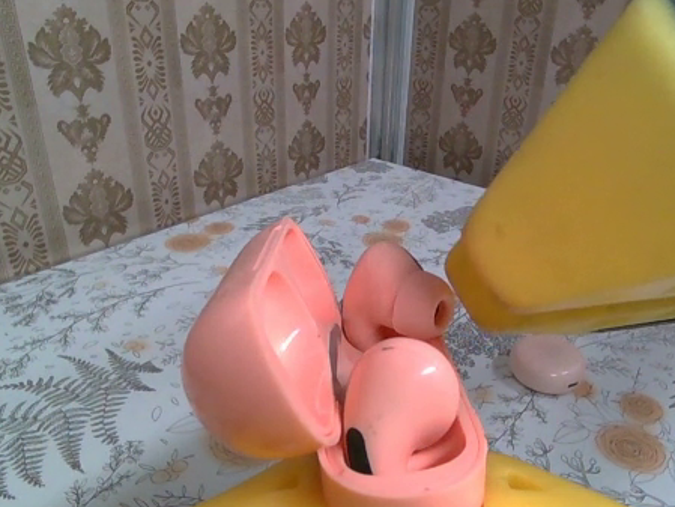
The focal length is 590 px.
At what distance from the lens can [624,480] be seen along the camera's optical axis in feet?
0.981

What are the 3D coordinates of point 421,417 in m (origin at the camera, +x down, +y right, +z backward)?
(0.020, 0.011, -0.072)

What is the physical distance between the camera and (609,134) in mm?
65

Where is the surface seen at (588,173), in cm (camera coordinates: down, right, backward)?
(-0.9, 3.0, -6.7)

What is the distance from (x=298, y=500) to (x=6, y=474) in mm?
295

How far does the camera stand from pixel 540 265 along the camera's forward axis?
7.3 centimetres

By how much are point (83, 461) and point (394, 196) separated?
45.3 cm

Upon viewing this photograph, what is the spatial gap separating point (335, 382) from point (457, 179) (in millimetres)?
771

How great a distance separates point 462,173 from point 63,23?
0.509 meters

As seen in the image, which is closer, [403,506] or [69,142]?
[403,506]

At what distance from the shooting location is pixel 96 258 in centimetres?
52.5

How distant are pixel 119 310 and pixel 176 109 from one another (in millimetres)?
242

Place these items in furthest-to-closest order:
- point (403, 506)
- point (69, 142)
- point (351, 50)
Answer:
1. point (351, 50)
2. point (69, 142)
3. point (403, 506)

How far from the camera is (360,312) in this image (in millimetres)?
91

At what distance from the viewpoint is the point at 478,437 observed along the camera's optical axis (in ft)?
0.236

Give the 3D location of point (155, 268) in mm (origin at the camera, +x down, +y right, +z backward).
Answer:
(13, -152, -510)

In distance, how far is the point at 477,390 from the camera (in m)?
0.368

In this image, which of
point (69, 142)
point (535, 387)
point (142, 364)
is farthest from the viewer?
point (69, 142)

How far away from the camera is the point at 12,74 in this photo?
48.2cm

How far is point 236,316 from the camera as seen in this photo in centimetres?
6.3

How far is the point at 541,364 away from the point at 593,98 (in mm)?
325

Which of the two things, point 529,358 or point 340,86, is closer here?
point 529,358

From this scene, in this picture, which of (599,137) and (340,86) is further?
(340,86)
